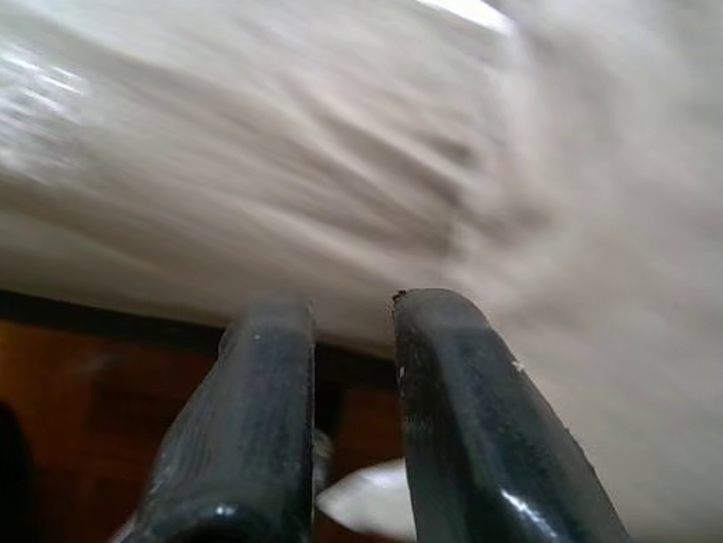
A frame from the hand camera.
1. For the log: distance between the surface at 127,18 and the surface at 318,56?
Straight line: 74 millimeters.
2. Can you tell how far the surface at 11,140 is from the camera?
The camera is 209 millimeters from the surface at 11,140.
3. At what distance from the camera does the surface at 337,65 appear?
That's 212 millimeters.
4. please estimate depth for the surface at 280,164
That's 216 millimeters.
